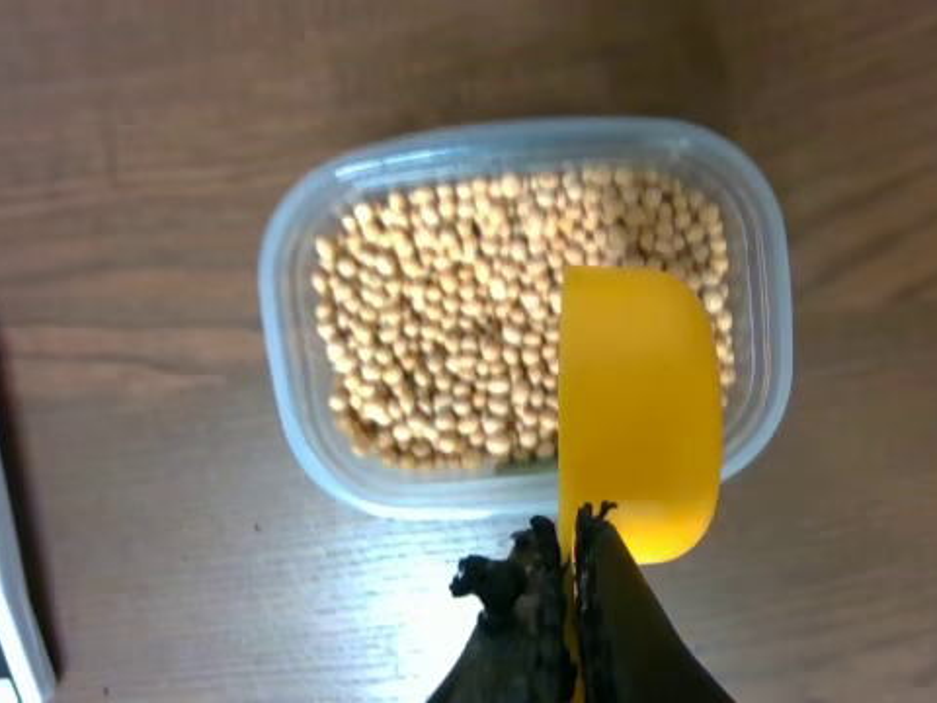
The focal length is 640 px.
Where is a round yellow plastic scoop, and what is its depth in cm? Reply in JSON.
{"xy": [639, 372], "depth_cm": 11.7}
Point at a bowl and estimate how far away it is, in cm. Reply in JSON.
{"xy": [451, 155], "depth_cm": 18.7}
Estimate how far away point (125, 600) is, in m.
0.280
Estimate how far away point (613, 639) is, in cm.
6.3
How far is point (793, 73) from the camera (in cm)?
25.1
